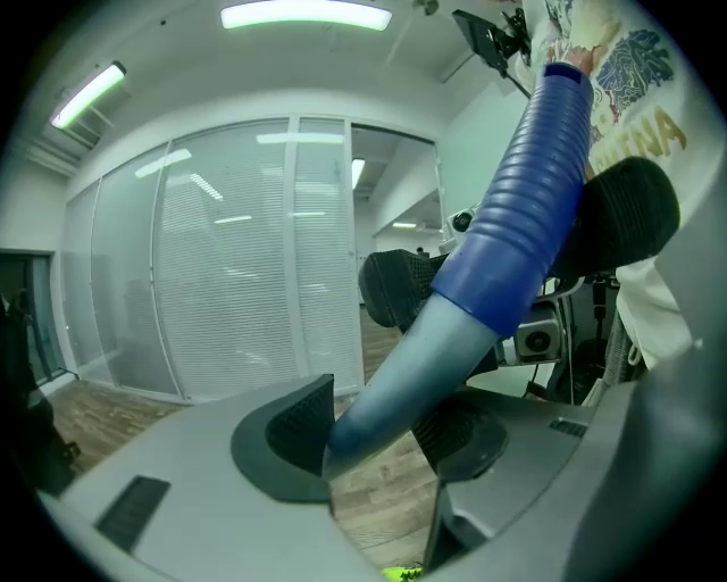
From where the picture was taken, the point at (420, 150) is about 2.33 metres away.
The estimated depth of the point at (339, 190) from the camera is 1.22 metres.
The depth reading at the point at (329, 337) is 1.30 metres.
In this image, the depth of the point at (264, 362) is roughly 1.16 metres.
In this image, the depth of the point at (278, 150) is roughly 1.04 metres.
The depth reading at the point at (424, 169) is 2.35 metres.
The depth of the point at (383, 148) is 2.82 metres.
